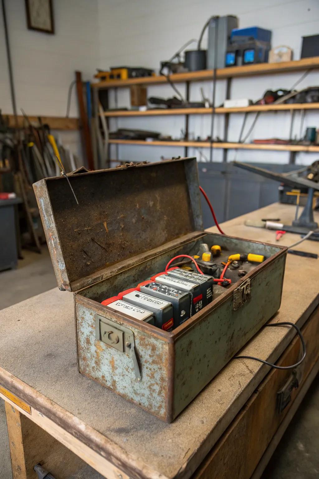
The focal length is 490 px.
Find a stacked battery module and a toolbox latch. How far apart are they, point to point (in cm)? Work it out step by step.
Stacked battery module: at (165, 298), depth ≈ 78.6 cm
Toolbox latch: at (117, 339), depth ≈ 71.7 cm
Gap across the image ≈ 8.8 cm
Depth gap = 78.6 - 71.7 = 6.9 cm
Straight-line distance = sqrt(gap across the image^2 + depth gap^2) = sqrt(8.8^2 + 6.9^2) = 11.2 cm
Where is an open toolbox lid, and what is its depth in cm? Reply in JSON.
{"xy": [116, 215], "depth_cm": 92.8}
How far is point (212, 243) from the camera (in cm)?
114.0
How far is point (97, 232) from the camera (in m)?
0.88
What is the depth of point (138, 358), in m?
0.70
